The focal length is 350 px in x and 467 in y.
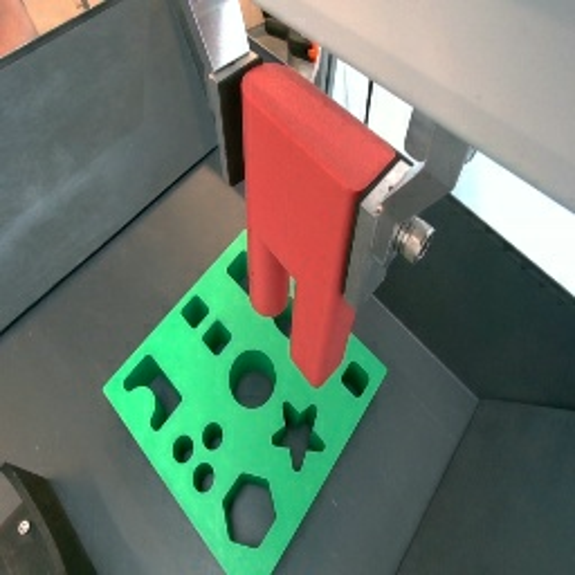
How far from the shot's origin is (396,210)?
0.340 ft

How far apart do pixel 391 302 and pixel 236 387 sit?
22.7 centimetres

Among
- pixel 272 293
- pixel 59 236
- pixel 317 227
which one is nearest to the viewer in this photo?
pixel 317 227

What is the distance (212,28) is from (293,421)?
0.344 meters

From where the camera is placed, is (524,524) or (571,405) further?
(571,405)

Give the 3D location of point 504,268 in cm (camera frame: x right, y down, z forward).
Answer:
(23.6, -1.5, 36.7)

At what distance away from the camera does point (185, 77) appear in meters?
0.568

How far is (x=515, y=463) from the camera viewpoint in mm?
365

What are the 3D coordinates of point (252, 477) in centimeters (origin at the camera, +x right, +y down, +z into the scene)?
(-3.0, 14.9, 36.7)

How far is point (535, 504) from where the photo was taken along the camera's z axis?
330mm

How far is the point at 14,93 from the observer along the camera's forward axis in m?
0.456

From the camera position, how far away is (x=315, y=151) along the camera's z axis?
0.113 metres

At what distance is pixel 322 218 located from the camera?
0.120 meters

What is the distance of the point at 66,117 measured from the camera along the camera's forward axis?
1.592ft

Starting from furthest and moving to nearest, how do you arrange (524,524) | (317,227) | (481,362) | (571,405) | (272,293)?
(481,362) > (571,405) > (524,524) > (272,293) > (317,227)

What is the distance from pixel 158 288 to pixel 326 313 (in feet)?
1.313

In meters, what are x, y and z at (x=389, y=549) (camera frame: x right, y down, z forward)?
(0.118, 0.213, 0.377)

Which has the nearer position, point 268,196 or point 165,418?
point 268,196

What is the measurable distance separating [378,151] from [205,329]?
0.336 metres

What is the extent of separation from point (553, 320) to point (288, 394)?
10.95 inches

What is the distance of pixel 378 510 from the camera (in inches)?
15.40

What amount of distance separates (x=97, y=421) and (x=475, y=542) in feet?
1.392
